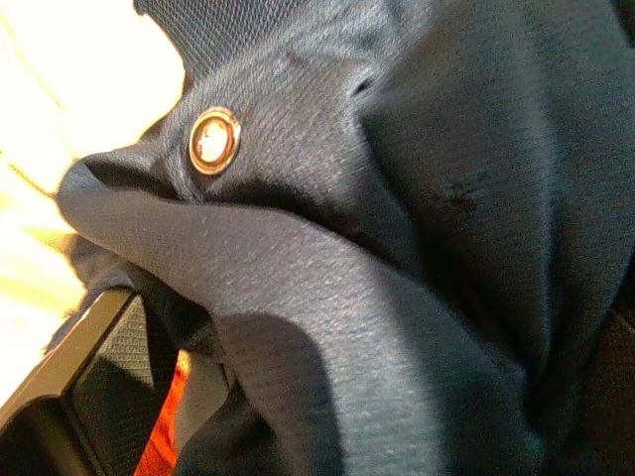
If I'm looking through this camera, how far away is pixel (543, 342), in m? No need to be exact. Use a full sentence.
Pixel (543, 342) sits 0.08 m from the camera.

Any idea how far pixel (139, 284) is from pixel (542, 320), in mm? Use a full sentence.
The distance of pixel (139, 284) from pixel (542, 320) is about 84 mm.

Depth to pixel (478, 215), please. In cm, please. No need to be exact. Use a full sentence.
From the viewpoint of this photo, pixel (478, 215) is 7 cm away.

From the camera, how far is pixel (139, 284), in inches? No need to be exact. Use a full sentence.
The range from the camera to pixel (139, 284) is 3 in.

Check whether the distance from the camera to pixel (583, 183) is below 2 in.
no

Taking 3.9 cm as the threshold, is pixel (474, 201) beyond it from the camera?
yes

